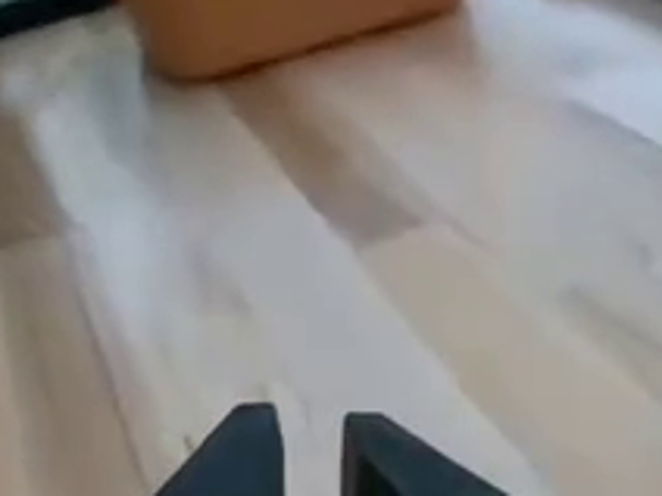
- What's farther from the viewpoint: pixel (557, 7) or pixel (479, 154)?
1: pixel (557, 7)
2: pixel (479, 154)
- 1
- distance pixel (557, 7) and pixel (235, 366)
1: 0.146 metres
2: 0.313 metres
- 2
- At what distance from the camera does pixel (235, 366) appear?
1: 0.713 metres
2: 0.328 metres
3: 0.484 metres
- 2
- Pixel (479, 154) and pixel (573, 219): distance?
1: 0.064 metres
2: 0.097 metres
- 1
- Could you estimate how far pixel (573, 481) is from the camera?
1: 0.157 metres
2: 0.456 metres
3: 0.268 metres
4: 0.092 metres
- 3
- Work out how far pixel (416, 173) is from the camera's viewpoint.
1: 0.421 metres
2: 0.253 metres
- 1
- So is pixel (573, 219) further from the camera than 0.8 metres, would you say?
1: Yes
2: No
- 2
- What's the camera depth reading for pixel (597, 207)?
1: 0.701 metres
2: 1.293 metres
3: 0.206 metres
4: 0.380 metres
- 4
